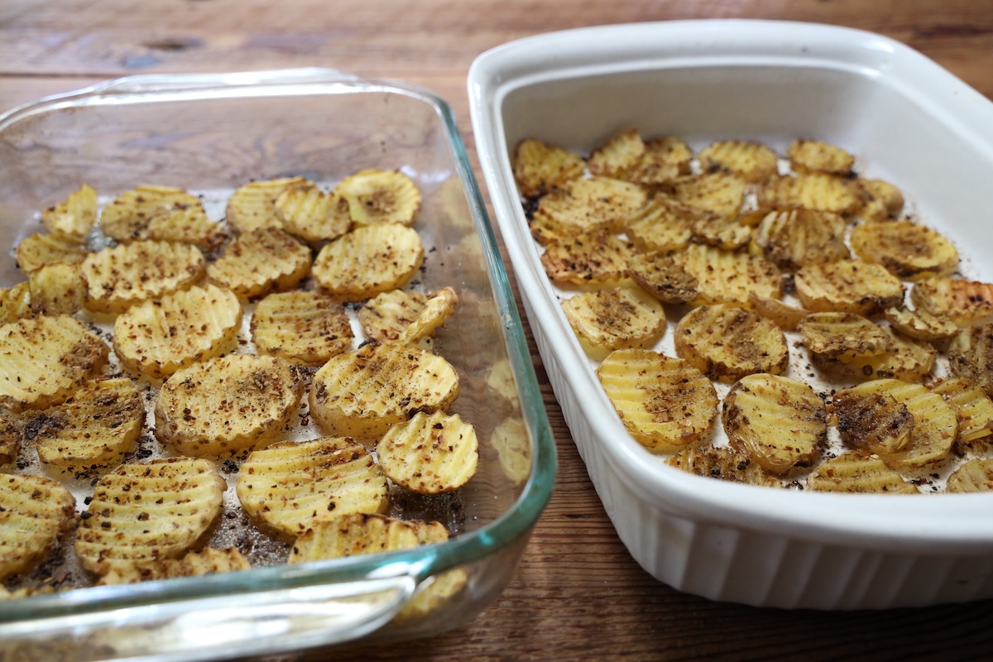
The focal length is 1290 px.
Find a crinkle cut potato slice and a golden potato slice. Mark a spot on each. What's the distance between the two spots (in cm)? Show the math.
Crinkle cut potato slice: at (149, 511), depth ≈ 42.1 cm
Golden potato slice: at (178, 567), depth ≈ 40.0 cm
Difference across the image ≈ 2.0 cm
Depth difference = 42.1 − 40.0 = 2.1 cm
Distance = √(difference across the image² + depth difference²) = √(2.0² + 2.1²) = 2.9 cm
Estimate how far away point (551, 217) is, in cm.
54.1
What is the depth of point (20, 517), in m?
0.416
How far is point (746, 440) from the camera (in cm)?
44.3
